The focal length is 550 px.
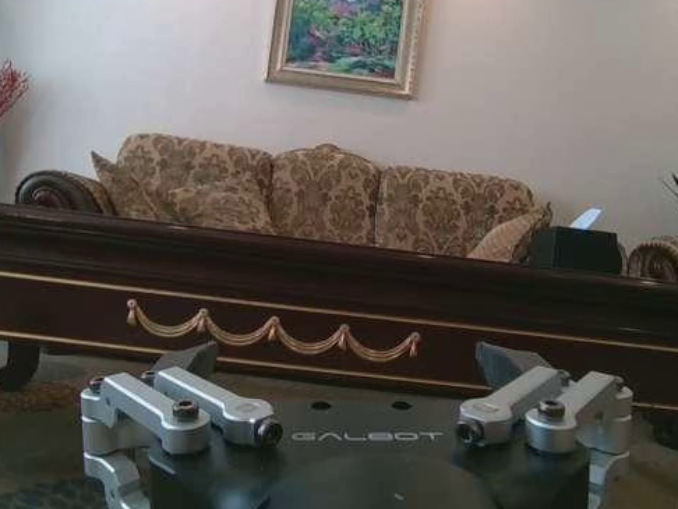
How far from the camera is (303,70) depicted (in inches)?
112.84

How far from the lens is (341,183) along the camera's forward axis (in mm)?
2600

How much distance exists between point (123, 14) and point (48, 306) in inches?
99.53

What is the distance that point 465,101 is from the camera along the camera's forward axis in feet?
9.559

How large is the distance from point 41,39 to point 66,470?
2.561m

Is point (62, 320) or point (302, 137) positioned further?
point (302, 137)

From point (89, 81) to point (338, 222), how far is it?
1.548 m

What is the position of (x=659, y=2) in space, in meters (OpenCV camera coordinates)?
(1.758, -1.389, 2.962)

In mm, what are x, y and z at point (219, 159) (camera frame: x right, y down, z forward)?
(-567, -452, 2560)

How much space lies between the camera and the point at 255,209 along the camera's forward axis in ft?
7.966

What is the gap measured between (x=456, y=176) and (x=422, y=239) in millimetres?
372

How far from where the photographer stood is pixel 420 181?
2.606 meters

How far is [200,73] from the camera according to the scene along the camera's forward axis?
284.1 cm

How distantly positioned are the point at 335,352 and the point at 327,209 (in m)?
1.768

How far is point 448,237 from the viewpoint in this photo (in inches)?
100.26

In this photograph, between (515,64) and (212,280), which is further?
(515,64)

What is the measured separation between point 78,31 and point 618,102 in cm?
293.4

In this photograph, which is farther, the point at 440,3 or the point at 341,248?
the point at 440,3

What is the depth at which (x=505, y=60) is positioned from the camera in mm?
2922

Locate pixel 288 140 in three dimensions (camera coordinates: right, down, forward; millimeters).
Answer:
(-271, -609, 2870)

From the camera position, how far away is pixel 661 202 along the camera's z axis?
2962mm
